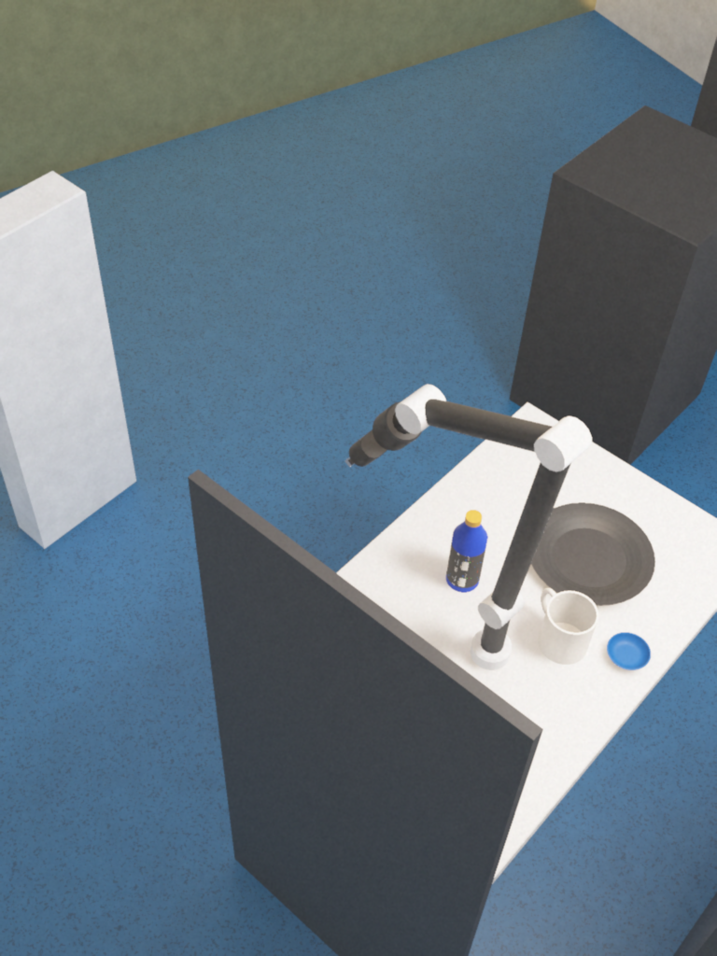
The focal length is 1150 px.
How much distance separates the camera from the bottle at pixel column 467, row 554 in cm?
About 206 centimetres
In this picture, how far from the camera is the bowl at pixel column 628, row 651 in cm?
About 207 centimetres
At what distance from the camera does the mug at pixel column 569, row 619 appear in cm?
About 209 centimetres
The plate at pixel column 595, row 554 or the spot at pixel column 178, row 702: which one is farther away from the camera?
The spot at pixel column 178, row 702
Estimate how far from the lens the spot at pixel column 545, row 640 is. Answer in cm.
About 204 centimetres
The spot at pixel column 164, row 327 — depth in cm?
About 378 centimetres
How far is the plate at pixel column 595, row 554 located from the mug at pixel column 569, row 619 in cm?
About 18 centimetres
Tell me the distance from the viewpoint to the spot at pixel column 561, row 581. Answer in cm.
About 216 centimetres
